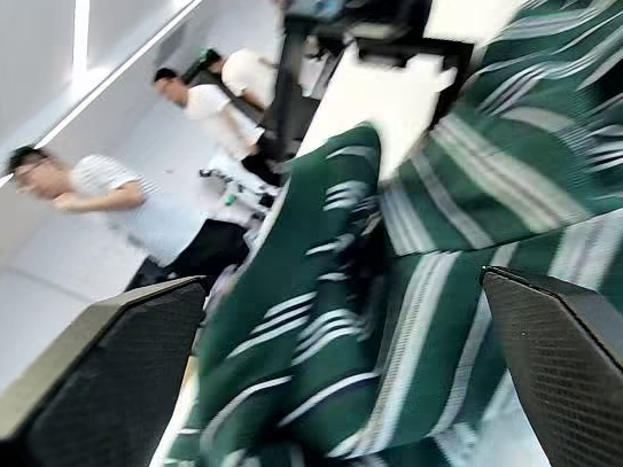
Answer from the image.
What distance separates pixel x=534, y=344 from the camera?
2.9 inches
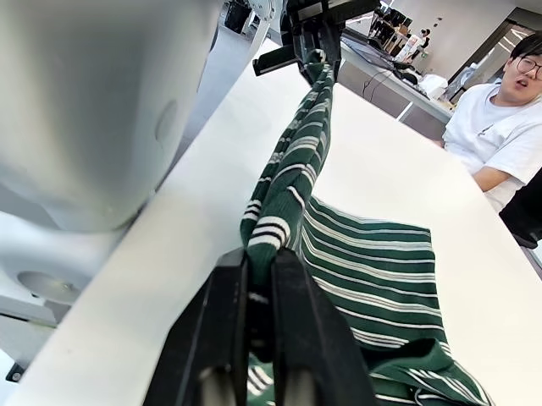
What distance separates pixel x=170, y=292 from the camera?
7.3 inches
